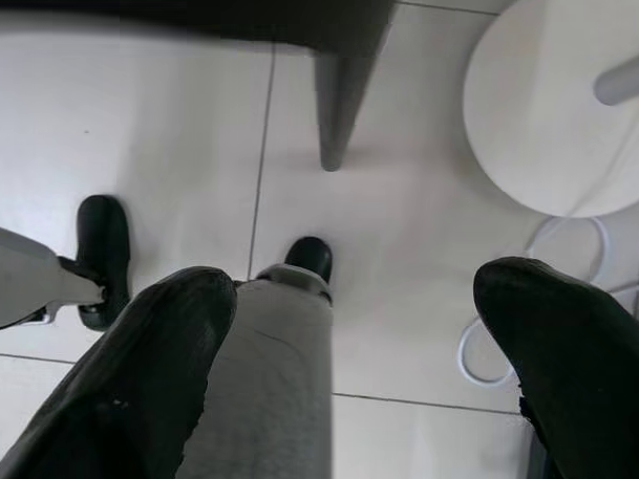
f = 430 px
pixel [494, 40] camera distance	21.4 inches.
pixel [107, 230] camera distance	23.1 inches.
pixel [550, 61] camera distance	21.4 inches.
pixel [337, 266] camera distance	23.6 inches.
pixel [533, 174] camera distance	21.9 inches.
pixel [91, 234] camera distance	23.0 inches.
measured depth of pixel [67, 129]	23.5 inches.
